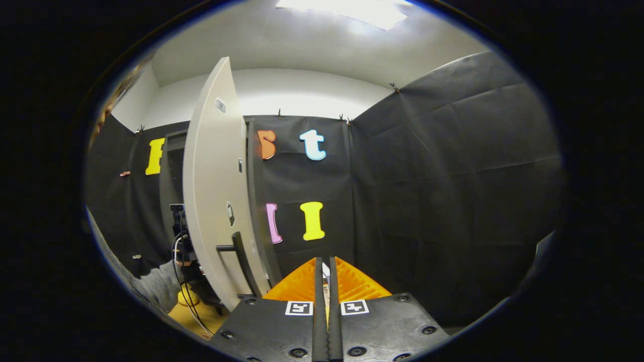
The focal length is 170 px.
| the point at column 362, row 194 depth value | 1.08 meters |
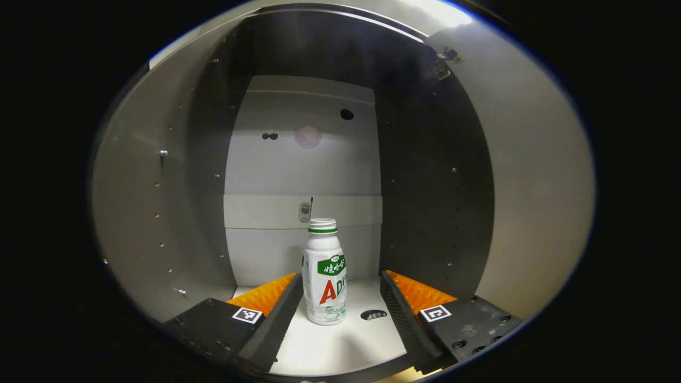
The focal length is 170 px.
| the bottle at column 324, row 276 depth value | 0.20 meters |
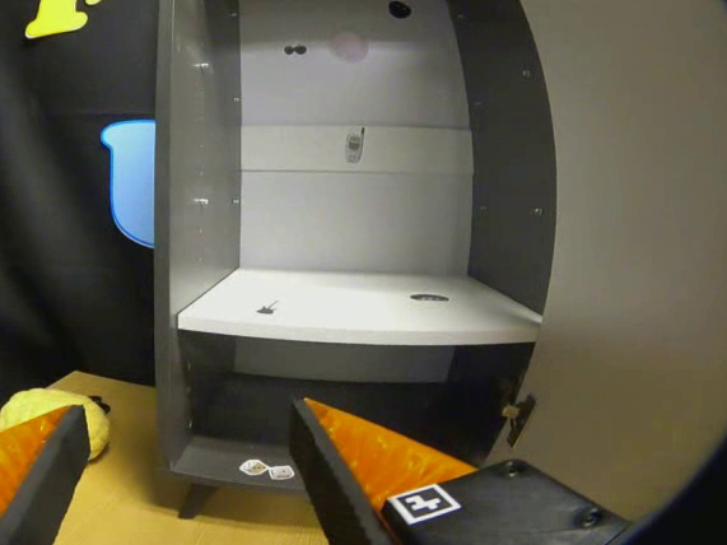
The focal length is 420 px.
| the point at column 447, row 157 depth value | 0.56 meters |
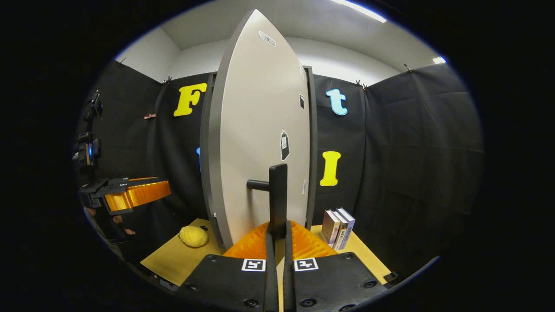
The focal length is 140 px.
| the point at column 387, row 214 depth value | 0.67 meters |
